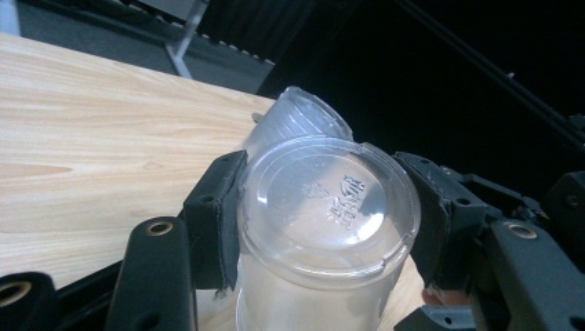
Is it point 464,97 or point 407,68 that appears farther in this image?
point 407,68

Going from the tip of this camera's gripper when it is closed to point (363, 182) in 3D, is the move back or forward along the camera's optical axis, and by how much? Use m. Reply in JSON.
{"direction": "back", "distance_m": 0.024}

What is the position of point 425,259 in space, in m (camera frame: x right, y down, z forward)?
(0.037, 0.026, 0.082)

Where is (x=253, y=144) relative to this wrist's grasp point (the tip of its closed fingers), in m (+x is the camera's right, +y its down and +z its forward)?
(-0.032, -0.020, 0.055)

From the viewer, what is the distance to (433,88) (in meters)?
1.20

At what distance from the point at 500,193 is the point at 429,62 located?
1.20m

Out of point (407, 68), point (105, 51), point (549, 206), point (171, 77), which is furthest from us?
point (105, 51)

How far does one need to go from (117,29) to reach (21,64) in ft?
5.34

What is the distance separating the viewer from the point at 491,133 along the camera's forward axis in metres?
1.07

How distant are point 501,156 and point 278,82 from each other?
1095mm

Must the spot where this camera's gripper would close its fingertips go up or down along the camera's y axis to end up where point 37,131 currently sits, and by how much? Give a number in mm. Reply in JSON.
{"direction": "up", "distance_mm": 38}

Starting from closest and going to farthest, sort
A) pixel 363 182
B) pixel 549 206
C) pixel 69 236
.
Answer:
pixel 363 182
pixel 549 206
pixel 69 236

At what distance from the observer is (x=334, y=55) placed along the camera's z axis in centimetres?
147.1

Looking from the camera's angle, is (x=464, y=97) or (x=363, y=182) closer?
(x=363, y=182)

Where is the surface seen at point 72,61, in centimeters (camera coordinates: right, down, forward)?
(-26.3, -12.5, 35.5)

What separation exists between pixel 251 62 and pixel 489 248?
8.994ft

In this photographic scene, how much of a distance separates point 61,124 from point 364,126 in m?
1.23

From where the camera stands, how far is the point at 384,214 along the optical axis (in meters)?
0.08

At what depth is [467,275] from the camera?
7.6 centimetres

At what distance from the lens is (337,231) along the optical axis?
0.261ft

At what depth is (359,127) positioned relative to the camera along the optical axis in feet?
4.56

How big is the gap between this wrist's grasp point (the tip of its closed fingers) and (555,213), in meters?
0.15

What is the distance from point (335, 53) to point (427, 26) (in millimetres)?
417

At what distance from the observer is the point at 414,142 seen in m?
1.23

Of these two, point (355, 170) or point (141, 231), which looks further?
point (355, 170)

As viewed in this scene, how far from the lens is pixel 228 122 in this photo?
0.48 m

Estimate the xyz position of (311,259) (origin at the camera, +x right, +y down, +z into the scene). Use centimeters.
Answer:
(0.5, 2.3, 7.3)
